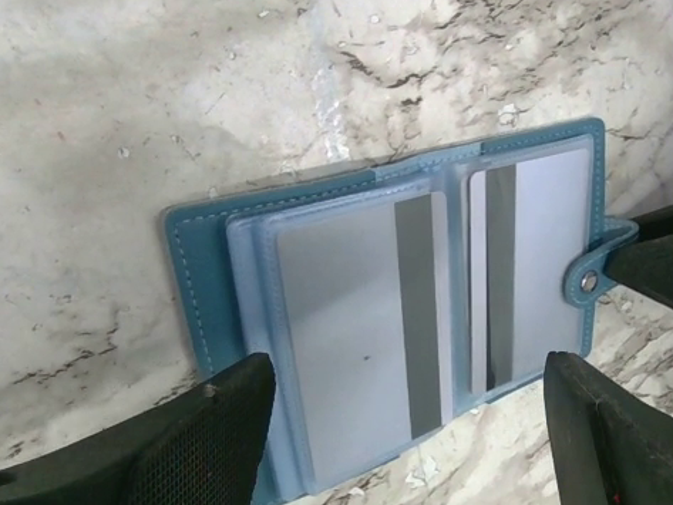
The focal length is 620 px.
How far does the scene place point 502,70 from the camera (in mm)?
196

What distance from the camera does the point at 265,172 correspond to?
172 millimetres

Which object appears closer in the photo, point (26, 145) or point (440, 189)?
point (26, 145)

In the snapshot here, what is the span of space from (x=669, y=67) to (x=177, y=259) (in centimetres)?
19.9

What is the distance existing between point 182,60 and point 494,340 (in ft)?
0.440

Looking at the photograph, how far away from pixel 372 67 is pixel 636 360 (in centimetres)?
20.2

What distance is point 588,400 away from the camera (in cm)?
10.3

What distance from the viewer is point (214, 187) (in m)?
0.167

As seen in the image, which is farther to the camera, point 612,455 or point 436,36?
point 436,36

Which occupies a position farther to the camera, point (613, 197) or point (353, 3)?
point (613, 197)

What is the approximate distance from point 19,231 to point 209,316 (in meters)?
0.047

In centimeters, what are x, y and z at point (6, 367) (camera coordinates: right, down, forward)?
(-7.7, 2.8, 15.8)

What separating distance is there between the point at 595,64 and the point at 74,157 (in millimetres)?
169

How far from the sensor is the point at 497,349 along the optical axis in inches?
8.56

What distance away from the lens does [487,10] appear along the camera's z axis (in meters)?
0.187

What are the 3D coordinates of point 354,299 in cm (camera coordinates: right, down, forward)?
(0.6, 1.4, 18.1)

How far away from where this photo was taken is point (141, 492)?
0.084 meters

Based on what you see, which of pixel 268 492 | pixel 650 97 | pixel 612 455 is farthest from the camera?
pixel 650 97

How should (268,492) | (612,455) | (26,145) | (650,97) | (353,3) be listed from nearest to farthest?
1. (612,455)
2. (26,145)
3. (353,3)
4. (268,492)
5. (650,97)

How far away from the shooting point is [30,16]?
141 mm

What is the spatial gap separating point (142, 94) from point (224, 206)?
32mm

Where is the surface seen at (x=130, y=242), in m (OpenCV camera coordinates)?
(-0.050, -0.002, 0.162)

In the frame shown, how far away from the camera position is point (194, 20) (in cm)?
15.4
